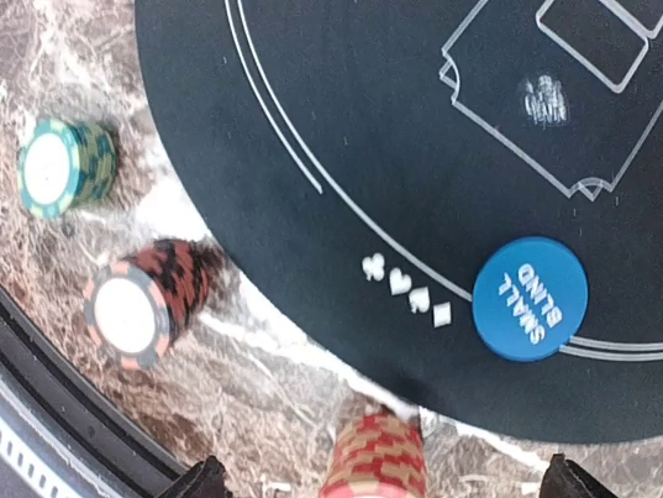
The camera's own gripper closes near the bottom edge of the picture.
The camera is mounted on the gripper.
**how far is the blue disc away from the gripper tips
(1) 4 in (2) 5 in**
1

